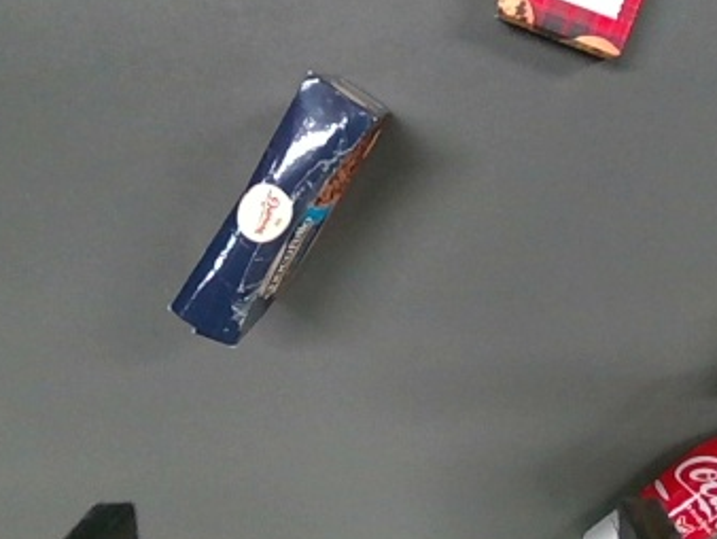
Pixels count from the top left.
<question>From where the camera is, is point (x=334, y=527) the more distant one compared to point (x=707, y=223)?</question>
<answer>yes</answer>
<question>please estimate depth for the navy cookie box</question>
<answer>about 44.2 cm</answer>
